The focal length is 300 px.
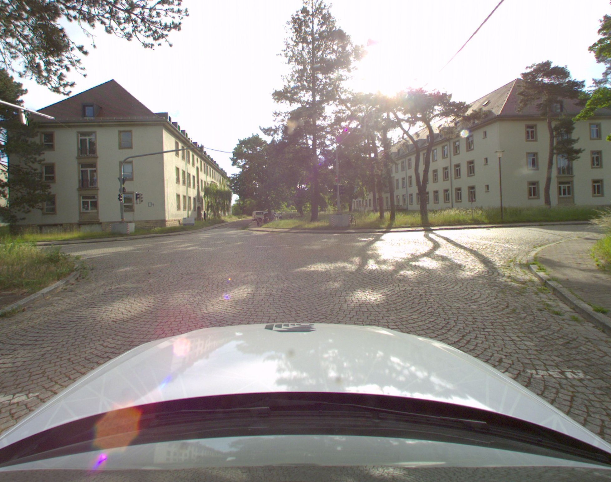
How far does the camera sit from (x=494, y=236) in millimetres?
15425

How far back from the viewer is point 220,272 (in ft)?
25.6

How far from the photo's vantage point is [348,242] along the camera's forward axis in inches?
560

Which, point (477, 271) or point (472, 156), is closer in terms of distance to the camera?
point (477, 271)

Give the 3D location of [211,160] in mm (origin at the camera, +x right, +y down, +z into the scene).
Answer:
(-22176, -18525, 67535)

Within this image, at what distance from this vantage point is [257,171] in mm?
40305

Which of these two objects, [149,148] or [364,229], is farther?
[149,148]

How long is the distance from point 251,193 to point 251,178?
359cm

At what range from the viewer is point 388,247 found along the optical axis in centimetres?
1218

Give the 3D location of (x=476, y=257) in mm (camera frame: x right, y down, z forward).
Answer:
(5276, 467, 9915)

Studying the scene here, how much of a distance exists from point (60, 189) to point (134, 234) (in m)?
15.5

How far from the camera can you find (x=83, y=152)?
32.6 meters

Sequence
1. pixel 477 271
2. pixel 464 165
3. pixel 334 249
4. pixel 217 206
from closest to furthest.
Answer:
pixel 477 271 < pixel 334 249 < pixel 464 165 < pixel 217 206

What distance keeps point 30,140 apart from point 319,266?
129ft

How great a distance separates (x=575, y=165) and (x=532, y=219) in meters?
23.0

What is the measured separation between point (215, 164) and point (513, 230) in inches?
2601

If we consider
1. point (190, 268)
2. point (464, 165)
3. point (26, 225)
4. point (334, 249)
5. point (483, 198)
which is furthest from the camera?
point (464, 165)

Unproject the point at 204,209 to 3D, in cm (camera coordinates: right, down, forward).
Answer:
(-1865, -562, 5380)

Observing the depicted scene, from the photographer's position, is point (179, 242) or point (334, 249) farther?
point (179, 242)

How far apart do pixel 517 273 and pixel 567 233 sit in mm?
11648

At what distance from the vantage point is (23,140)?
2994 centimetres

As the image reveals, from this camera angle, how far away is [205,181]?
181 ft

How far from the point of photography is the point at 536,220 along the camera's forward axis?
24.0m
